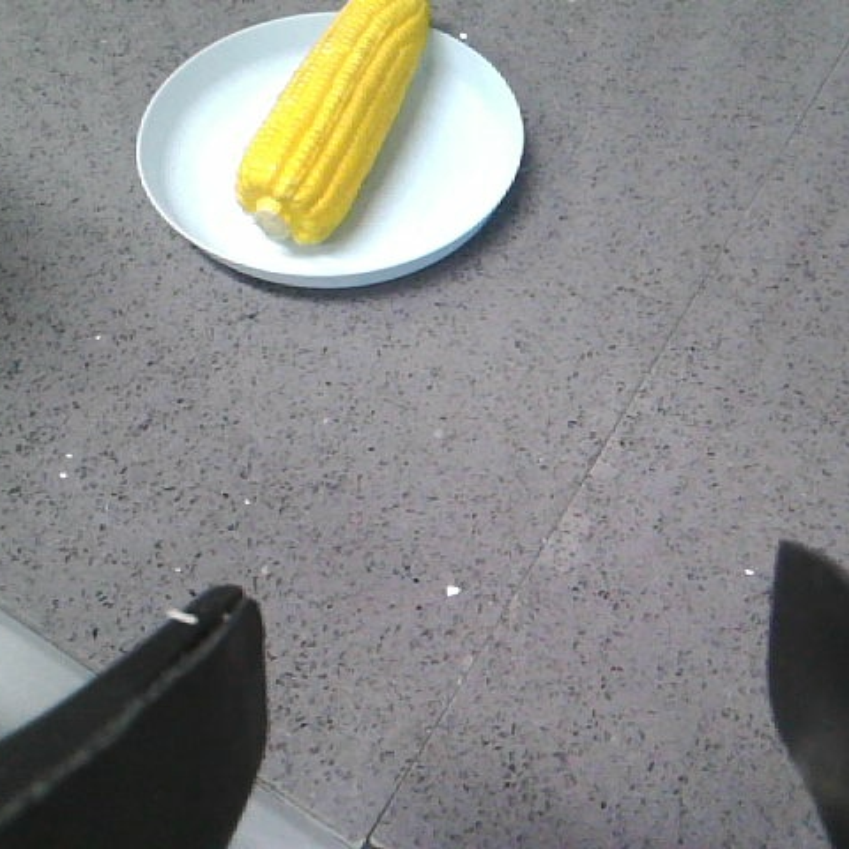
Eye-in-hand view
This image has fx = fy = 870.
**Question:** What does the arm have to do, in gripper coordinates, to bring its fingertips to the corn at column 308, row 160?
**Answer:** left 9.0 centimeters; up 3.7 centimeters; forward 28.9 centimeters

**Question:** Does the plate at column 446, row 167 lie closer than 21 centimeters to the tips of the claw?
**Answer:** no

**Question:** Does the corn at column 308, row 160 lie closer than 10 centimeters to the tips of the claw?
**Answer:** no

